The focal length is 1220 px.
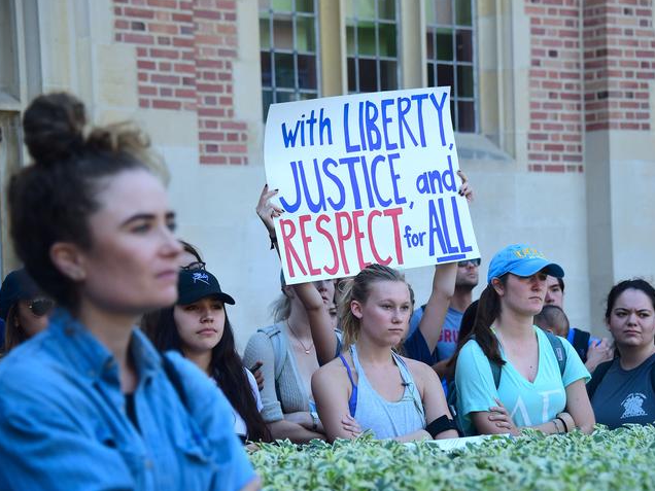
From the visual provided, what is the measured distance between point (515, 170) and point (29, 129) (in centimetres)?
899

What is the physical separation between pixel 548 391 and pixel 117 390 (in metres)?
3.66

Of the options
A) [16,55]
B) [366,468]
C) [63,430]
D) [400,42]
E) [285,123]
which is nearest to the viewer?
[63,430]

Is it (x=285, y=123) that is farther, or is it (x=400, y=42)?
(x=400, y=42)

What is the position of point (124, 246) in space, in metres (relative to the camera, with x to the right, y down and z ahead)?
(-0.44, 0.00, 2.65)

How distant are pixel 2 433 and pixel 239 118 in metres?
7.51

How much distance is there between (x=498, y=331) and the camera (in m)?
6.20

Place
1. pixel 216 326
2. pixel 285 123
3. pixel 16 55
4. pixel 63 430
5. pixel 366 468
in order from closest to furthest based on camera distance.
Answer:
pixel 63 430, pixel 366 468, pixel 216 326, pixel 285 123, pixel 16 55

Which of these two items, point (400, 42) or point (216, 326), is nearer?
point (216, 326)

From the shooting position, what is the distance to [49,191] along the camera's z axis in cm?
267

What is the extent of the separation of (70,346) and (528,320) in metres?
3.91

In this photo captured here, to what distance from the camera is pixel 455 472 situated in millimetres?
3764

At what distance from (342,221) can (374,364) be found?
1344 mm

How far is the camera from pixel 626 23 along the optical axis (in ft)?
38.6

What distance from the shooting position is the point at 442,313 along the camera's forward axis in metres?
6.89

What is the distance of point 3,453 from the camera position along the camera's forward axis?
8.46 ft

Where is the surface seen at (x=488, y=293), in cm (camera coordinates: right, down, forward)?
(84, 25, 635)

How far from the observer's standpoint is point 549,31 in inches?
459

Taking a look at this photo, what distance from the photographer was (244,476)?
290 cm

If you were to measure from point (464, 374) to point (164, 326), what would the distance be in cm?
148

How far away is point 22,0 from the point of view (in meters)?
9.08

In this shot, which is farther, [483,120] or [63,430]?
[483,120]

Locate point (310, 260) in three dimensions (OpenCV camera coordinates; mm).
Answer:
(-93, 85, 6680)
